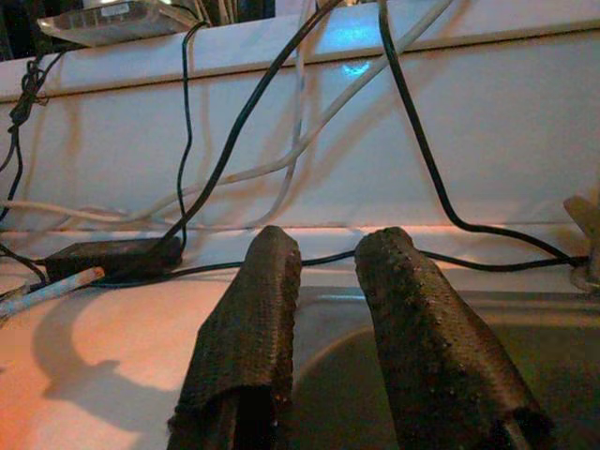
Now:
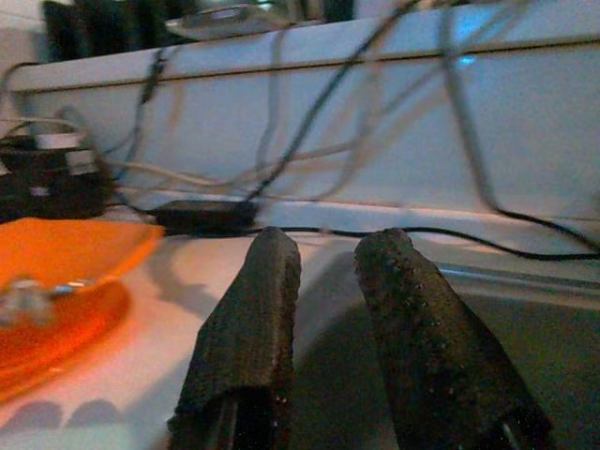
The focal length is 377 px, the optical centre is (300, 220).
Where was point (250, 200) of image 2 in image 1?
[175, 234]
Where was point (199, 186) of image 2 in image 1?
[107, 222]
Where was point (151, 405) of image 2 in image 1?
out of view
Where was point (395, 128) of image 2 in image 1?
[336, 140]
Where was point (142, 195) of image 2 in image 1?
[33, 239]
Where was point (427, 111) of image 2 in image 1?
[370, 118]
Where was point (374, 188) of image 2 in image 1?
[318, 209]
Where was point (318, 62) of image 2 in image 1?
[240, 68]
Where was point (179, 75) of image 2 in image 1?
[66, 90]
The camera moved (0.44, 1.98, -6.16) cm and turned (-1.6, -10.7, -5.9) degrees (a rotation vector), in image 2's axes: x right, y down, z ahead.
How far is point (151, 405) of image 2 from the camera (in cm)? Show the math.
Same point in image 1: out of view, so can't triangulate
Depth by eye ≈ 20.6 cm
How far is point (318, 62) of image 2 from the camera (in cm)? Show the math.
Same point in image 1: (240, 68)
Lens distortion: small
Without the rotation = (240, 68) rotated by (1.6, 10.7, 5.9) degrees = (327, 55)
Parallax in x = 327 − 318 = 9 px, too small to triangulate
Depth by eye ≈ 40.2 cm
